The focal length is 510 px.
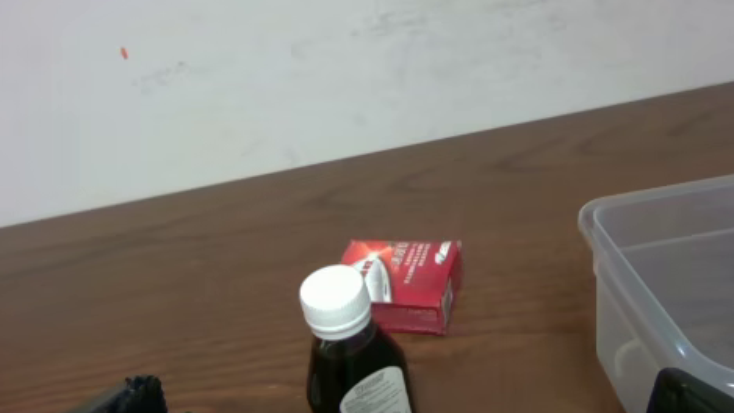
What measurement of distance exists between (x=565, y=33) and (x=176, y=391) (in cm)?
51.9

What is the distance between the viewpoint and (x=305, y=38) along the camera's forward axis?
544 millimetres

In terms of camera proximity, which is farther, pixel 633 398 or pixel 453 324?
pixel 453 324

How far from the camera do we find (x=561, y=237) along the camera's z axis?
403 millimetres

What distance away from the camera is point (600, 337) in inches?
10.96

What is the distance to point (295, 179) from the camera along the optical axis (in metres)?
0.592

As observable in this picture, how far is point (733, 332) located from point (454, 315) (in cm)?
16.8

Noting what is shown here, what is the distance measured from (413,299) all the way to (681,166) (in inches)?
12.26

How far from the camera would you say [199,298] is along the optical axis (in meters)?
0.427

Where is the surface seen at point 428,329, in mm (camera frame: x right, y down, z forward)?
(41, 81, 332)

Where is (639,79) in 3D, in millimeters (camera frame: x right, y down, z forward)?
(325, -152, 590)

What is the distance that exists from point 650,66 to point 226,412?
0.579 metres

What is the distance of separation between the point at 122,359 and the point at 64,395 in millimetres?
41

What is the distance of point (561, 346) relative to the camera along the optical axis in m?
0.307

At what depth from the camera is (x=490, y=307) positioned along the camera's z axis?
1.148 ft

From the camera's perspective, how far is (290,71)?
55.9 centimetres

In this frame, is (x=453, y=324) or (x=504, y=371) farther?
(x=453, y=324)

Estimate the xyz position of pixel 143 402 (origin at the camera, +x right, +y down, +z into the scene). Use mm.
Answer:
(-39, 34, 89)

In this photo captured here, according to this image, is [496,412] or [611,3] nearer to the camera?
[496,412]

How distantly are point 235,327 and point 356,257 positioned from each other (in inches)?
4.15

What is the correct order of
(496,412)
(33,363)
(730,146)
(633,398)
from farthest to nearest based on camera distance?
1. (730,146)
2. (33,363)
3. (496,412)
4. (633,398)

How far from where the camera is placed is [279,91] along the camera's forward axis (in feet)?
1.865

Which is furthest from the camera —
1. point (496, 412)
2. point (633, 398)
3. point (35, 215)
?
point (35, 215)
